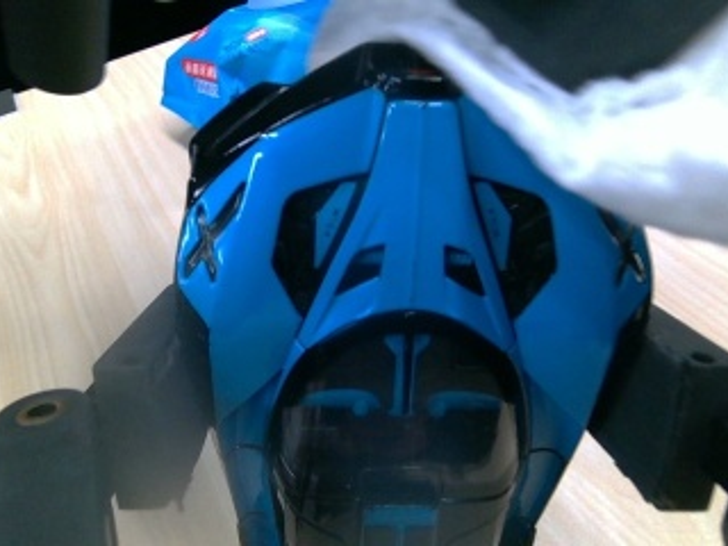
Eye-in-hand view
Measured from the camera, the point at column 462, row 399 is 0.068 metres away.
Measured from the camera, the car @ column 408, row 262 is 0.062 metres away.
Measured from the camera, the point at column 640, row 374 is 0.075 metres away.
